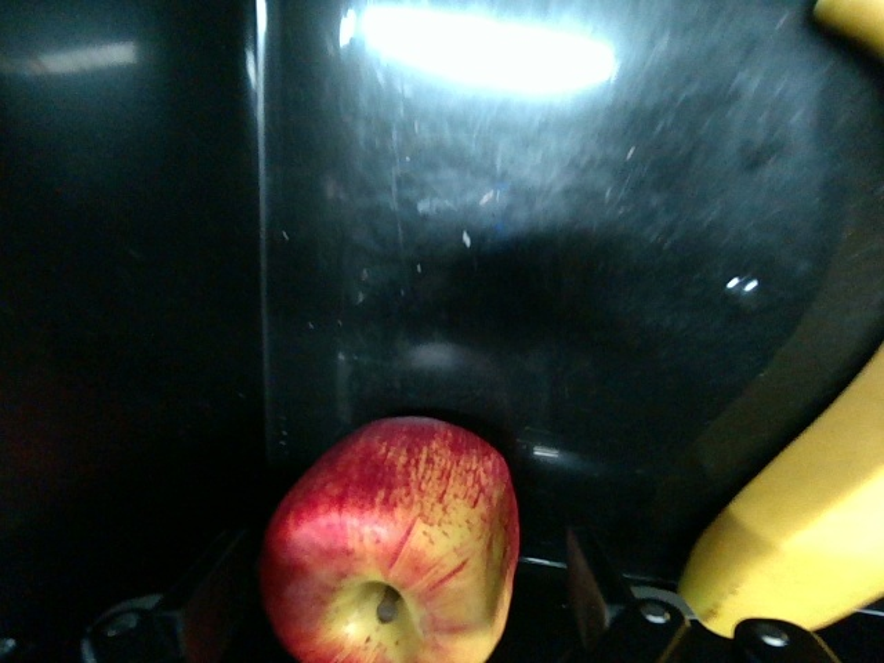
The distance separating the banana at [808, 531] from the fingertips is 11.4 centimeters.
